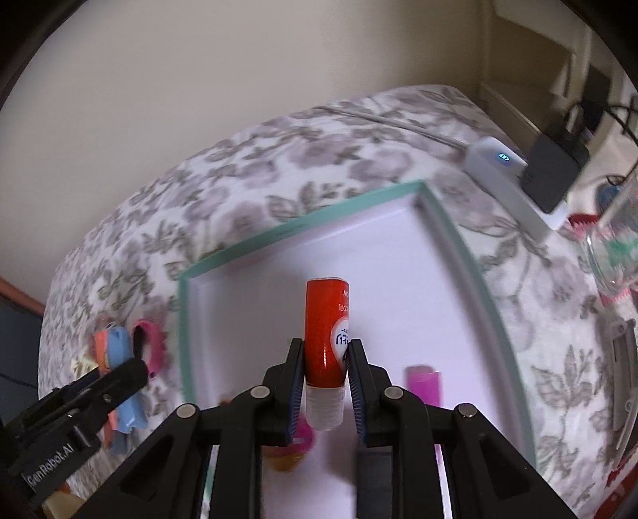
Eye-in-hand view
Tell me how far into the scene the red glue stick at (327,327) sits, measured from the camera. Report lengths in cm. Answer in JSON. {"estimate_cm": 10.9}
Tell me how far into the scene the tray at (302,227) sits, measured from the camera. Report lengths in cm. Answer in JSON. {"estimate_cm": 19.4}
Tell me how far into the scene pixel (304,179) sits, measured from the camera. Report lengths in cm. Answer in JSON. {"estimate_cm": 24.5}
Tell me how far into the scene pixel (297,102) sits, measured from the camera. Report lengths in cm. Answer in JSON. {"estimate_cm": 31.4}
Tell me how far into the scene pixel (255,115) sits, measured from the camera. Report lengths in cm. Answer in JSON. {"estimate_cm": 32.1}
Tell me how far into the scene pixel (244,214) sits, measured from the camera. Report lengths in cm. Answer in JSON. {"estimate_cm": 24.8}
